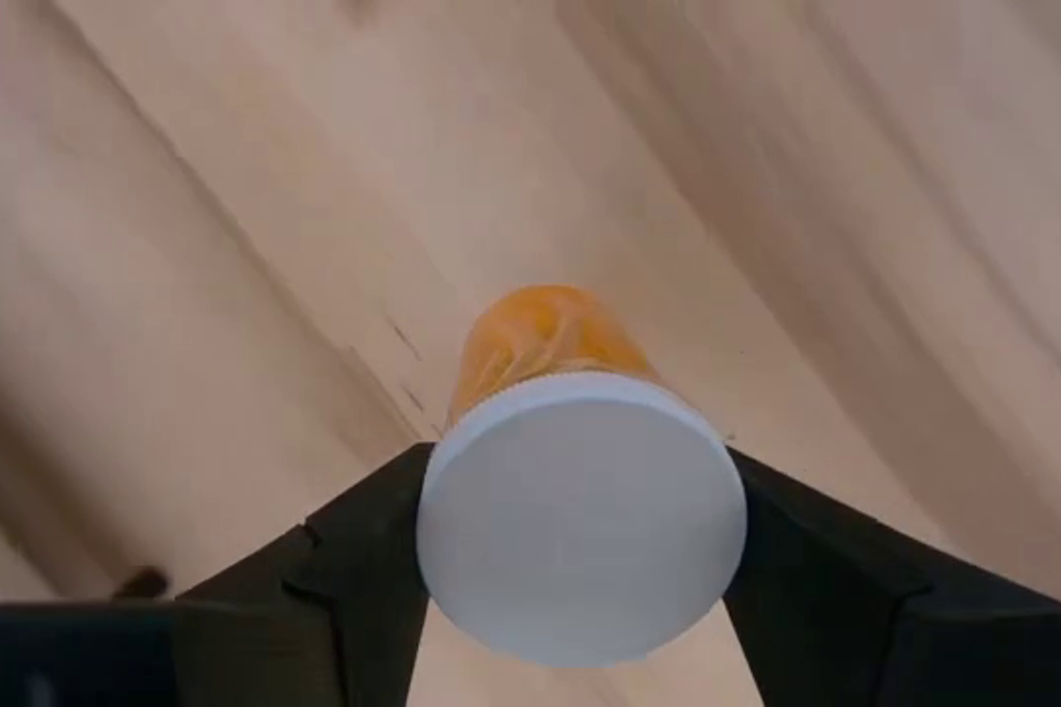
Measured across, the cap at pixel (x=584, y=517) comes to 4 cm.
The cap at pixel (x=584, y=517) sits 8 cm from the camera.
